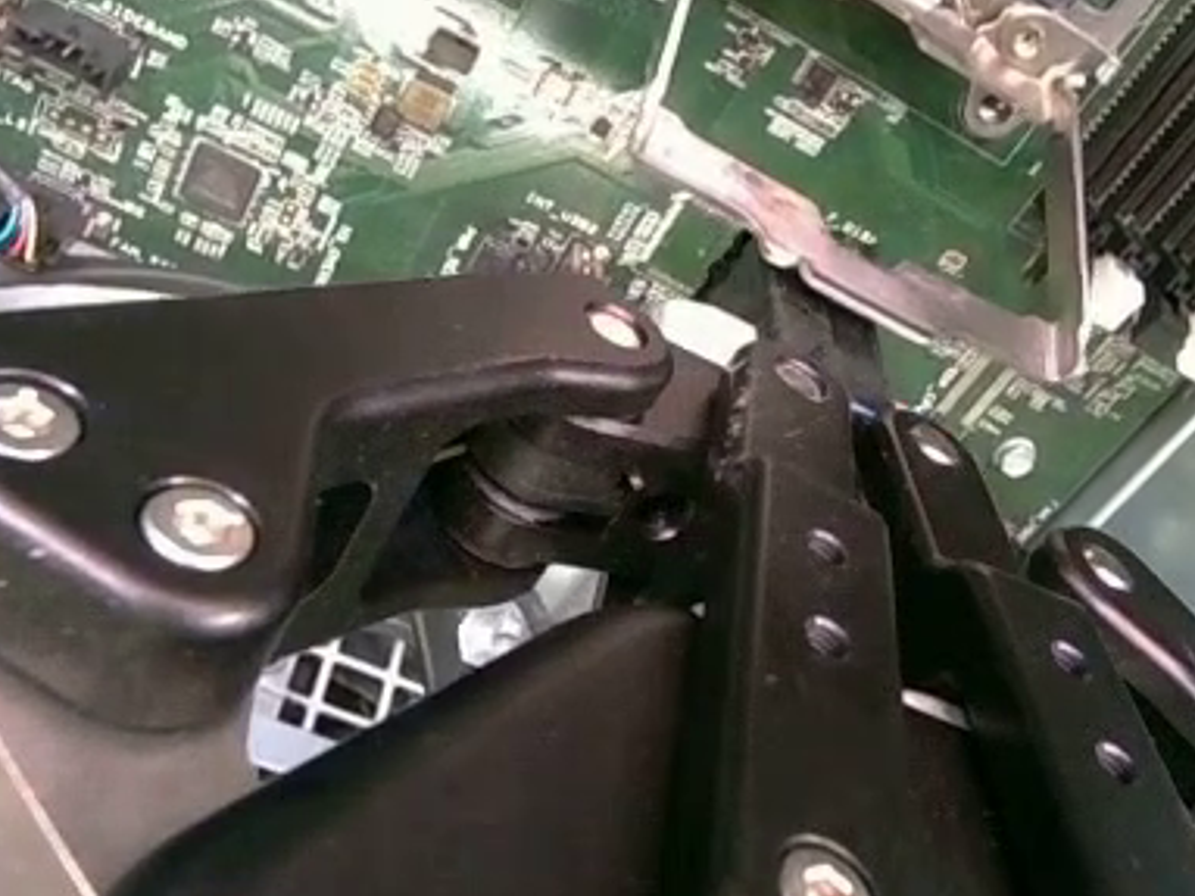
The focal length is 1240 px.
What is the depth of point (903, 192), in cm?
20.2
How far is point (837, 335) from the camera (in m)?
0.150
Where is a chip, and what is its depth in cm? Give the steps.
Position in the image: (219, 185)
Endpoints: (184, 166), (254, 201)
Size in pixels = sqrt((254 - 184)^2 + (201 - 166)^2) = 78 px
Real size: about 1.2 cm
Depth = focal length * real size / size in pixels = 1240 * 1.2 / 78 = 19.1 cm
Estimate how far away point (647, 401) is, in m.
0.112
